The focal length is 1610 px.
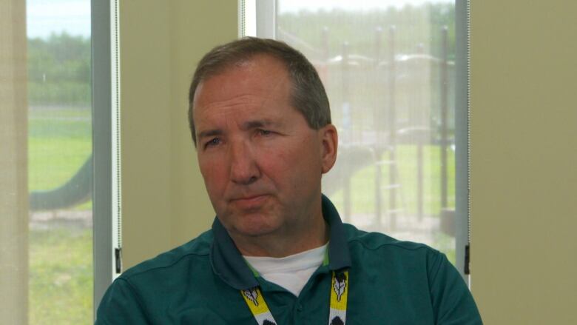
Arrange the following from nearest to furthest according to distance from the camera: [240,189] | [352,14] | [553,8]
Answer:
1. [240,189]
2. [553,8]
3. [352,14]

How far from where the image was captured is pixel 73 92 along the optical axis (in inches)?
254

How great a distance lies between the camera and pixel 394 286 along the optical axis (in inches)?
138

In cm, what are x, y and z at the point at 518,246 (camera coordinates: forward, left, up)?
(642, -92, -34)

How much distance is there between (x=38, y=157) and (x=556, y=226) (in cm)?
203

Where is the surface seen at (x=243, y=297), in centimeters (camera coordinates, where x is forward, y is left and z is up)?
(338, 10, -28)

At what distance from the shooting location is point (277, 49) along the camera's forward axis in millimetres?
3496

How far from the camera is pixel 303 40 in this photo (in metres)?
7.54

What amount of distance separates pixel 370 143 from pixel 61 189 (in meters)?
1.69

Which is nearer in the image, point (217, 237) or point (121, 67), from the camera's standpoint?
point (217, 237)

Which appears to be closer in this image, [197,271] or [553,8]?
[197,271]

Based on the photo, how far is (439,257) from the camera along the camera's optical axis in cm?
367

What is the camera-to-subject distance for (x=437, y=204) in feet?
23.5

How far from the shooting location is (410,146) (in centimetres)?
725

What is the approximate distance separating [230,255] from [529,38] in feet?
10.5

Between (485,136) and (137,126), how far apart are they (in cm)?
149

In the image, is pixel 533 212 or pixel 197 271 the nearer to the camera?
pixel 197 271

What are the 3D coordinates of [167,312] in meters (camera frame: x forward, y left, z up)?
(3.33, 0.25, -0.31)

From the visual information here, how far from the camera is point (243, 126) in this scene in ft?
10.8

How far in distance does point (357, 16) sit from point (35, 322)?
234cm

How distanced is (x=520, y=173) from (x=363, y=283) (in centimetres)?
300

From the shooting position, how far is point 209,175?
10.8 feet

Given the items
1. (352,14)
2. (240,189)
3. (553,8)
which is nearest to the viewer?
(240,189)
